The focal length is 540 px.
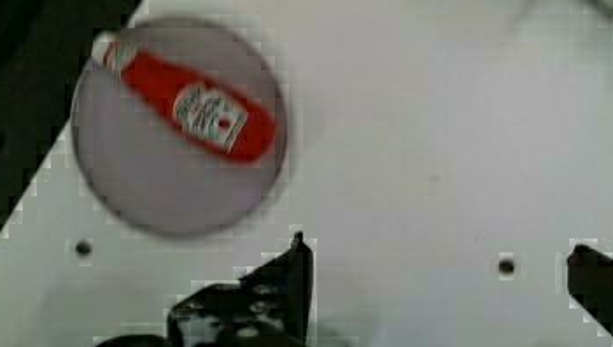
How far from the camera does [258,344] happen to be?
0.098 metres

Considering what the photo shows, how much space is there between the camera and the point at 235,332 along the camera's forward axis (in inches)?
4.03

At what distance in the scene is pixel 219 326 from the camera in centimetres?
10.6

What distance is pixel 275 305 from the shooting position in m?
0.115

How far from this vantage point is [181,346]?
0.348 ft

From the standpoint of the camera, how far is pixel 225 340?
102 millimetres
